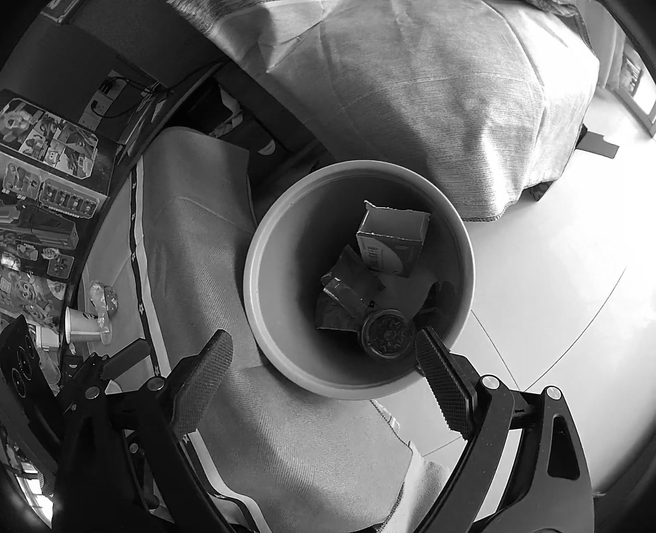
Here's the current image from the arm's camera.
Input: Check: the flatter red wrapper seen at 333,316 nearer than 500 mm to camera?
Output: yes
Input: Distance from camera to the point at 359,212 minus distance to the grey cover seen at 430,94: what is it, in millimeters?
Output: 128 mm
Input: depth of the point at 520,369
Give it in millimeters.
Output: 446 mm
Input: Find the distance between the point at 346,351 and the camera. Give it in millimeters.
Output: 324 mm
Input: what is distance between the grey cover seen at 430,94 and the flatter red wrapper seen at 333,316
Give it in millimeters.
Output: 292 mm
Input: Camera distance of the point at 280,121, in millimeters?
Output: 515 mm
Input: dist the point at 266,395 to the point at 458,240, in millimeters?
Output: 219 mm
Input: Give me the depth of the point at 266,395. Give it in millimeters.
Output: 205 mm
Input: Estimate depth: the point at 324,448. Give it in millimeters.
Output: 197 mm
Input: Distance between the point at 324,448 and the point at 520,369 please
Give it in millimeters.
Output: 556 mm
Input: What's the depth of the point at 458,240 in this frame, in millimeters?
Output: 193 mm
